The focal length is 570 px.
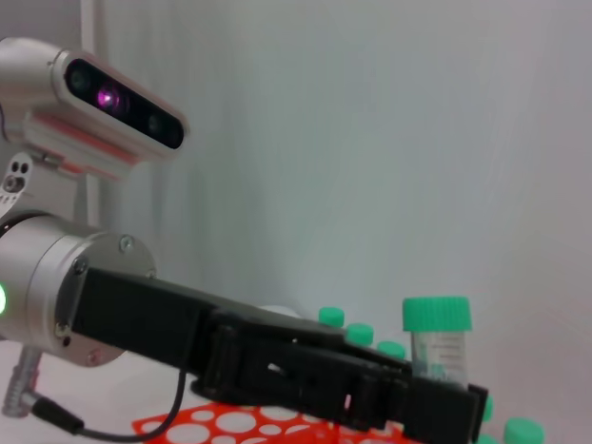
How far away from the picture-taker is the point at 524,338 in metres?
0.466

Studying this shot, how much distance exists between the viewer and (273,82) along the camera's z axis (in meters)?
0.765

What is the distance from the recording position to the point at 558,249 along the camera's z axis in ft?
1.438

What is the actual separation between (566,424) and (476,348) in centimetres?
9.3

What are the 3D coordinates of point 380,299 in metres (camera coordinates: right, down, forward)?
(0.089, 0.083, 0.610)

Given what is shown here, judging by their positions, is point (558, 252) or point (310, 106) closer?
point (558, 252)

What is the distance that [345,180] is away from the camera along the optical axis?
2.124 ft

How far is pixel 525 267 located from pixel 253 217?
0.440 metres

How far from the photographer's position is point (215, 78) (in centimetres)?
90.3

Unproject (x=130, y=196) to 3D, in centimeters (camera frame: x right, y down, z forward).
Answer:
(-36.1, -5.6, 126.8)

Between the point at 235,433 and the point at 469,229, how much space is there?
0.855 feet

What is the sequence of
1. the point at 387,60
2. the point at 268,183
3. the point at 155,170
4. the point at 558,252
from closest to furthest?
the point at 558,252, the point at 387,60, the point at 268,183, the point at 155,170

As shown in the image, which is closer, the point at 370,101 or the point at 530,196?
the point at 530,196

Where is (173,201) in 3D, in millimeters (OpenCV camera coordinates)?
(-226, -39, 1066)

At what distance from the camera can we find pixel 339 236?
66.3 centimetres

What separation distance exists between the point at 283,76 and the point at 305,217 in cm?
18.6

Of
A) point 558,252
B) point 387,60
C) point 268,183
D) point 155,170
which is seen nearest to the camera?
point 558,252

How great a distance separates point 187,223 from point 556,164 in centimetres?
69.9

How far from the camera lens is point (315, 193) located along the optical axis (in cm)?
69.8

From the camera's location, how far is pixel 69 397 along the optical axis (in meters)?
0.521

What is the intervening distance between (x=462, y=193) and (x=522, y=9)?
0.156 meters

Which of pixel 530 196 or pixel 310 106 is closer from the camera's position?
pixel 530 196

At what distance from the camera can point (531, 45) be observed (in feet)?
1.473
